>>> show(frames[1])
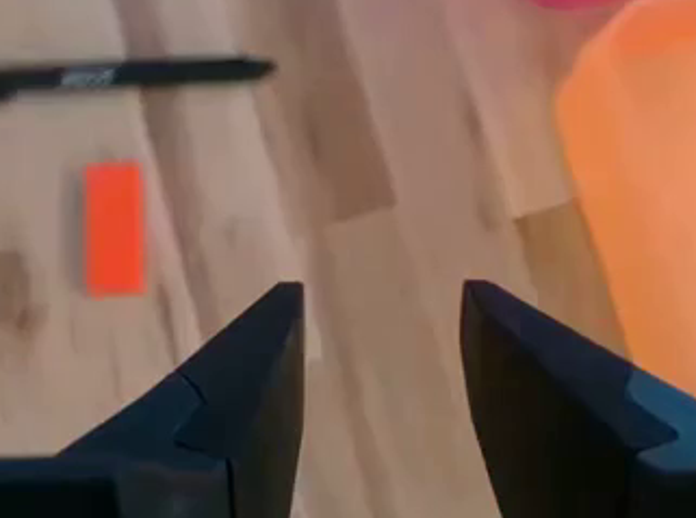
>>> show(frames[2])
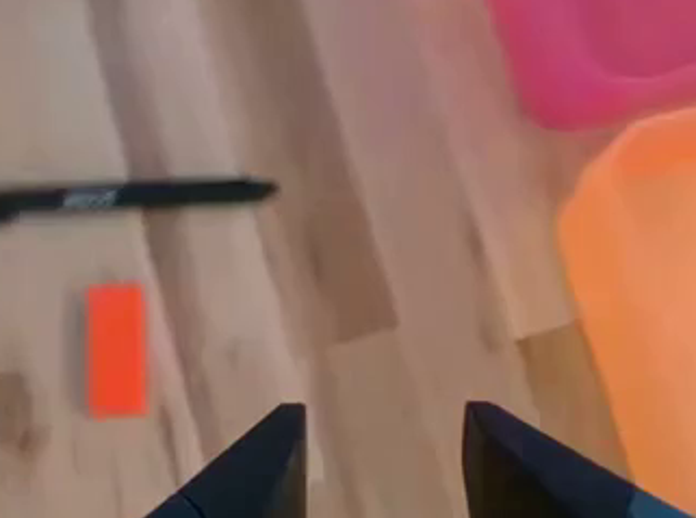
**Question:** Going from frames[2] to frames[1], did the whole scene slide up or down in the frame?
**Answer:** Up

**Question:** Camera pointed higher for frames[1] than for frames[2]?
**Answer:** No

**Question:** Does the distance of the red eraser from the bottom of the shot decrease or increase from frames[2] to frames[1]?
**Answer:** Increase

